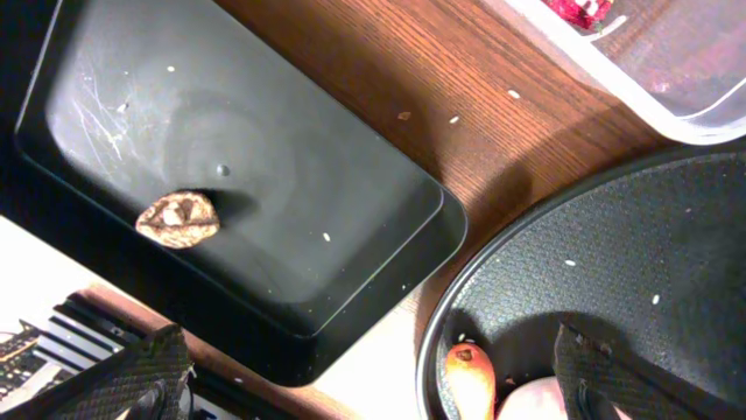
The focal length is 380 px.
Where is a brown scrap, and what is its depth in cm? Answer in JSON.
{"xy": [176, 219], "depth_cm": 23.2}
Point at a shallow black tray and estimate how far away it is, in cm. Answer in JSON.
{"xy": [291, 200], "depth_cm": 24.9}
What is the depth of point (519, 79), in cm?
21.0
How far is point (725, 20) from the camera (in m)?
0.190
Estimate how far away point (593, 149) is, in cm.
22.2
